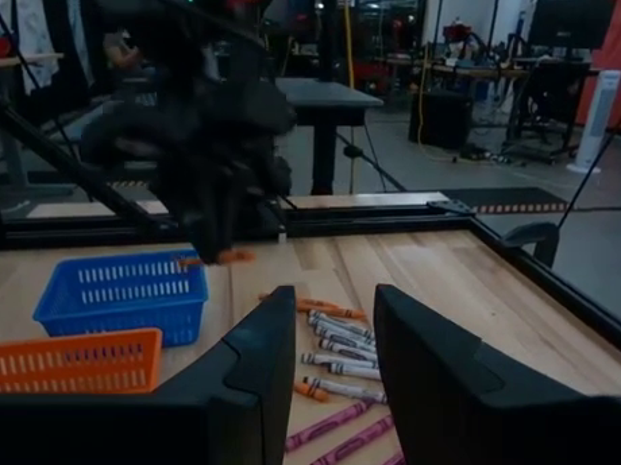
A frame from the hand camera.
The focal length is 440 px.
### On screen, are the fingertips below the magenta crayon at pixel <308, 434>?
no

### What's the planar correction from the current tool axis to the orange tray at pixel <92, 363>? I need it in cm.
left 17.7 centimeters, then down 17.8 centimeters

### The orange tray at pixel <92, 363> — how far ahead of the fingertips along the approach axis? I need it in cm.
20.5 centimeters

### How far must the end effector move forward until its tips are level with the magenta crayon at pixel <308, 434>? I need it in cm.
16.7 centimeters

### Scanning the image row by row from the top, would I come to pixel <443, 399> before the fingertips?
no

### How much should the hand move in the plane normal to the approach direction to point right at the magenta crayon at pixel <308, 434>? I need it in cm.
right 0.3 centimeters, then down 21.5 centimeters

